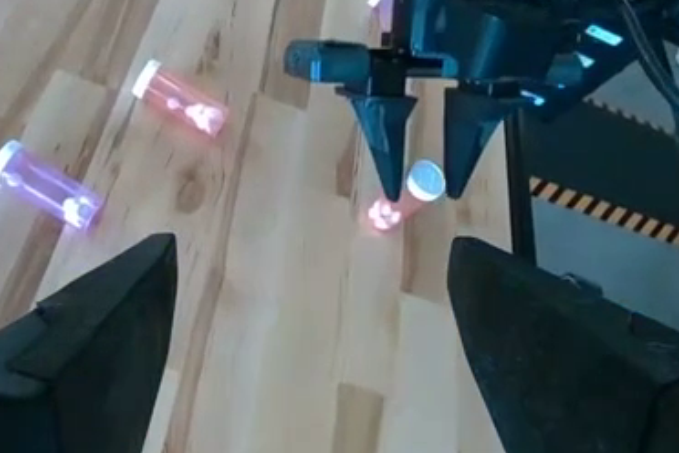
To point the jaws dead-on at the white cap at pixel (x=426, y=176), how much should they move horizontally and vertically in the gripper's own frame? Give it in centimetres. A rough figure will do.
Right 9 centimetres, down 8 centimetres.
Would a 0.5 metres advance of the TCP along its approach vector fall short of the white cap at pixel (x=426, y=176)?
No.
